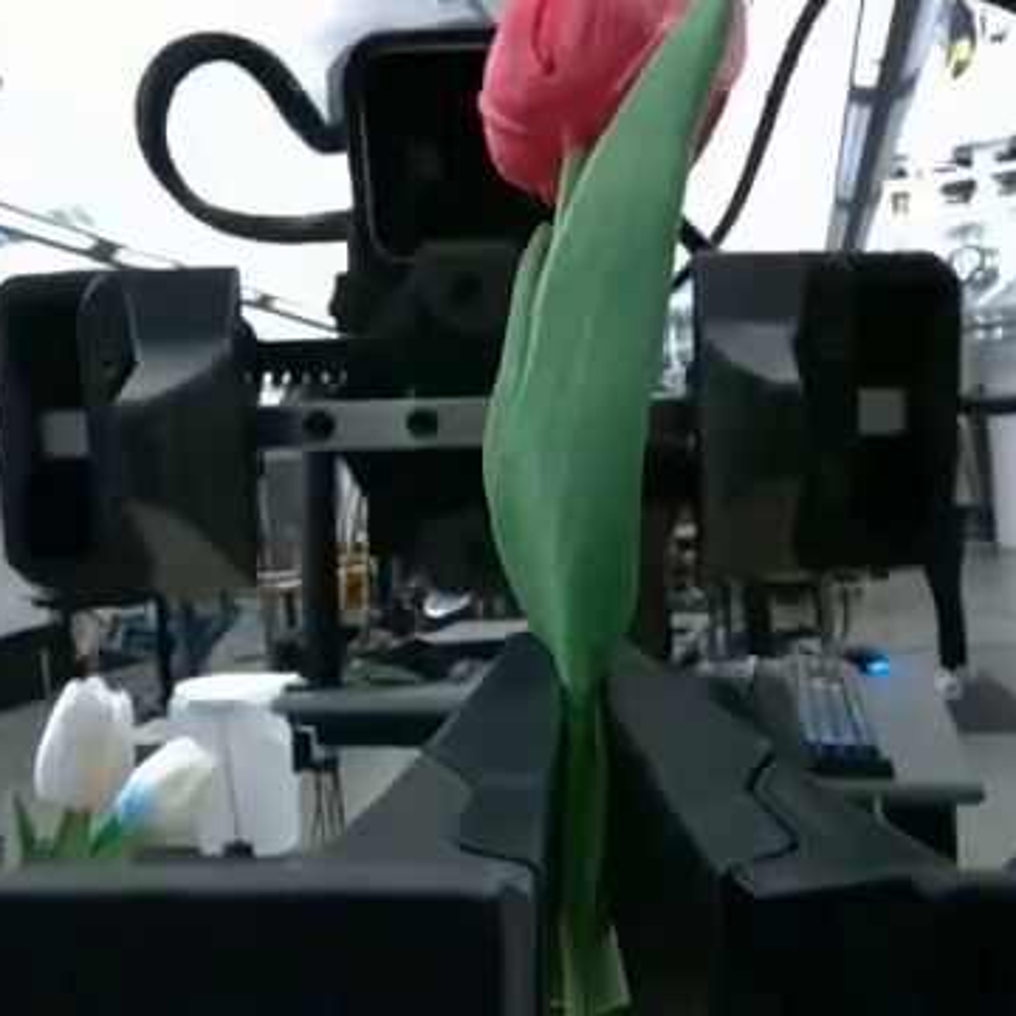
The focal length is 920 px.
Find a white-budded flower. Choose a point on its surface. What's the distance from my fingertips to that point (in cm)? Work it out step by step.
Where the fingertips would meet: at (575, 676), depth: about 11.0 cm
White-budded flower: at (83, 749), depth: about 34.0 cm
Ahead = object depth - fingertip depth = 34.0 - 11.0 = 23.0 cm
Right of the fingertips: about -16.2 cm
Down from the fingertips: about 6.8 cm
Straight-line distance = sqrt(ahead^2 + right^2 + down^2) = sqrt(23.0^2 + (-16.2)^2 + 6.8^2) = 28.9 cm
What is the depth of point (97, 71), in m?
3.167
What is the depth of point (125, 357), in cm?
15.6
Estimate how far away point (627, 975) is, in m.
0.083
